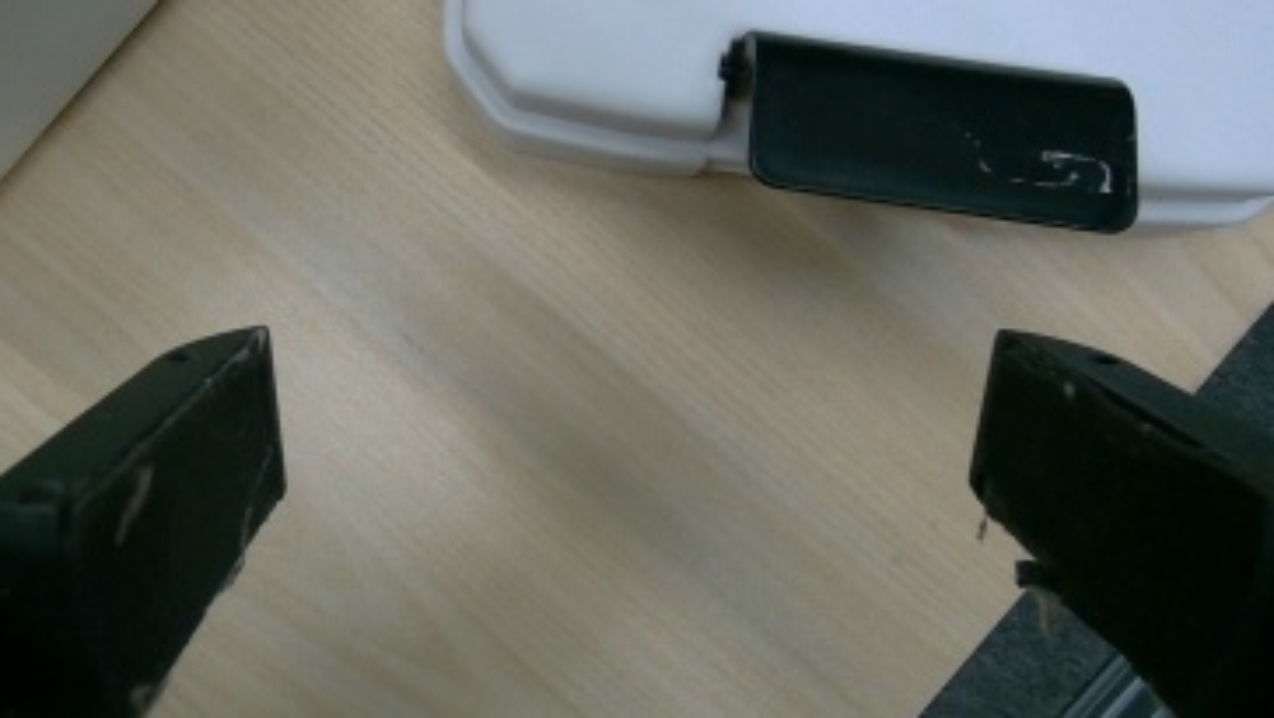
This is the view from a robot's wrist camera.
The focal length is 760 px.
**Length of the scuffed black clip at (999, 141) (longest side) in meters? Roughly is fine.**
close to 0.07 meters

